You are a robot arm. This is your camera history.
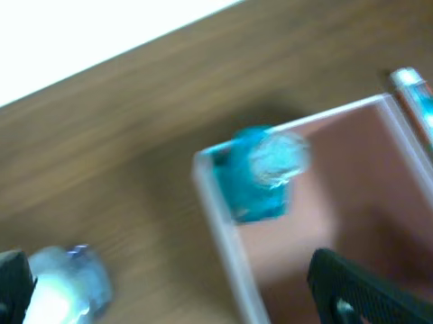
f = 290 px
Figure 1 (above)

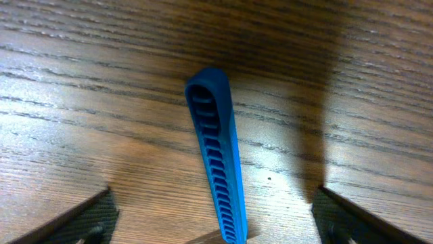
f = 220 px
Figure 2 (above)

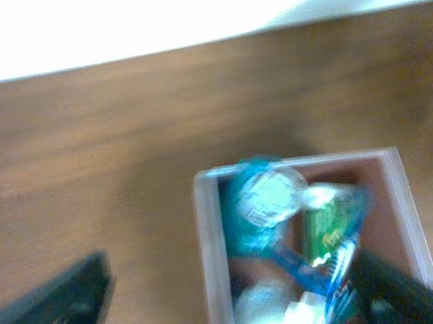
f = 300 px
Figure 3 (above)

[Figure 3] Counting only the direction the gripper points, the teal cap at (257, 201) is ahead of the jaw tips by 7.4 centimetres.
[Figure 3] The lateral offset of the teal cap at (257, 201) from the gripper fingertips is 1.5 centimetres right.
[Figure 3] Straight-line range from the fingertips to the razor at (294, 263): 26.8 centimetres.
